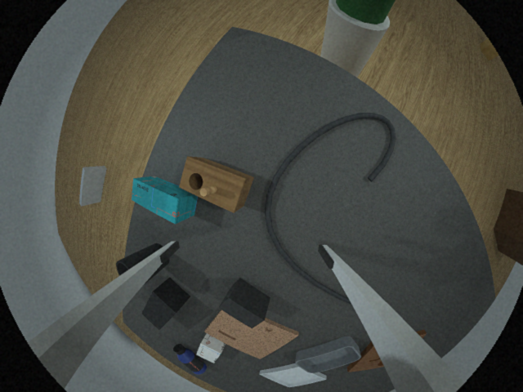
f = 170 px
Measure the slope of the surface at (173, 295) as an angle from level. 90°.
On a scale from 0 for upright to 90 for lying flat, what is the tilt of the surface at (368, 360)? 88°.
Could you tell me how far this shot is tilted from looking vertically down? 14°.
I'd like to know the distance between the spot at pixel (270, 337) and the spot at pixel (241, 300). 0.120 m.
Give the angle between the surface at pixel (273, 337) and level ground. 0°.
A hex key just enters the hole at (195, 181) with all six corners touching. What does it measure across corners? 0.017 m.
